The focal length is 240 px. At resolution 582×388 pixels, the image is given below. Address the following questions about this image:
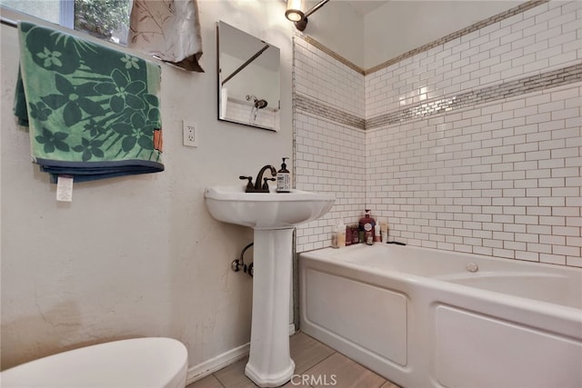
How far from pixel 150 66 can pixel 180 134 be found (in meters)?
0.31

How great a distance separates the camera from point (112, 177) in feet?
3.33

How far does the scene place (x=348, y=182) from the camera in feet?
6.92

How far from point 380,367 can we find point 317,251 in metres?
0.77

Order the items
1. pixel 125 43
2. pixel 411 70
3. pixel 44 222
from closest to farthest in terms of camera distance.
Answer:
pixel 44 222 < pixel 125 43 < pixel 411 70

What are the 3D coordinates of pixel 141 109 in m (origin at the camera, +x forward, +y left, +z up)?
(1.02, 0.62, 0.35)

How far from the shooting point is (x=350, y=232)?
2039 millimetres

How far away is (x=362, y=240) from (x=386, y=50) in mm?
1686

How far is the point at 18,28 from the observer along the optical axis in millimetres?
809

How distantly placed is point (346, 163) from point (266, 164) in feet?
2.70

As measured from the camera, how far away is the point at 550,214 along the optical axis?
1.41 metres

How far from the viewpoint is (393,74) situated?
6.91ft

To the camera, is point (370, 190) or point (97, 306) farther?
point (370, 190)

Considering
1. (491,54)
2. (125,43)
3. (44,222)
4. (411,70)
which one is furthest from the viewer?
(411,70)

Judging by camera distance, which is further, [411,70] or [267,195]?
[411,70]

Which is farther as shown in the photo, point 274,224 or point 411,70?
point 411,70

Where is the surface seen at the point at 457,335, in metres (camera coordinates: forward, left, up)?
(1.06, -0.73, -0.62)

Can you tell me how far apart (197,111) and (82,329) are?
1.08 metres

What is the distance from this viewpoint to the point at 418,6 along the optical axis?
6.42 feet

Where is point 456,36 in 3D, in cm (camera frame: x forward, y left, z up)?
(177, -120, 114)

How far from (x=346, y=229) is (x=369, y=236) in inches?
8.5

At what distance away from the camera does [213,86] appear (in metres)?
1.34

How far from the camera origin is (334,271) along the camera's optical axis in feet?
5.09
